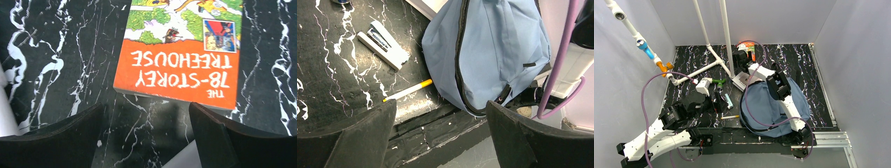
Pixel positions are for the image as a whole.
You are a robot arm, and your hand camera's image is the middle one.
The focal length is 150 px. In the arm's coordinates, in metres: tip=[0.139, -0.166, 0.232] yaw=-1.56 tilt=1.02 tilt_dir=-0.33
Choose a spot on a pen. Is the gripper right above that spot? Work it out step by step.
Pen: at (407, 90)
Spot straight below the gripper: (394, 97)
Offset right in the image ≈ 0.028 m
Offset up in the image ≈ 0.017 m
Image right, in the arm's axes = (cos(yaw), sin(yaw)) = (cos(-1.56), sin(-1.56)) = (0.011, -1.000)
Image up, in the arm's axes = (-sin(yaw), cos(yaw)) = (1.000, 0.011)
Move = offset right × image right + offset up × image up = 0.028 × (0.011, -1.000) + 0.017 × (1.000, 0.011) = (0.017, -0.028) m
Target = tip + move = (0.139, -0.166) + (0.017, -0.028) = (0.156, -0.194) m
Distance to move = √(0.017² + (-0.028)²) = 0.033 m
Lined up (within 0.02 m)? 0.033 ≥ 0.02, so no
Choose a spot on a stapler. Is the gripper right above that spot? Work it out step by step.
Stapler: at (383, 43)
Spot straight below the gripper: (394, 97)
Offset right in the image ≈ -0.032 m
Offset up in the image ≈ 0.111 m
Image right, in the arm's axes = (cos(yaw), sin(yaw)) = (cos(-1.56), sin(-1.56)) = (0.011, -1.000)
Image up, in the arm's axes = (-sin(yaw), cos(yaw)) = (1.000, 0.011)
Move = offset right × image right + offset up × image up = -0.032 × (0.011, -1.000) + 0.111 × (1.000, 0.011) = (0.111, 0.033) m
Target = tip + move = (0.139, -0.166) + (0.111, 0.033) = (0.250, -0.133) m
Distance to move = √(0.111² + 0.033²) = 0.116 m
Lined up (within 0.02 m)? 0.116 ≥ 0.02, so no
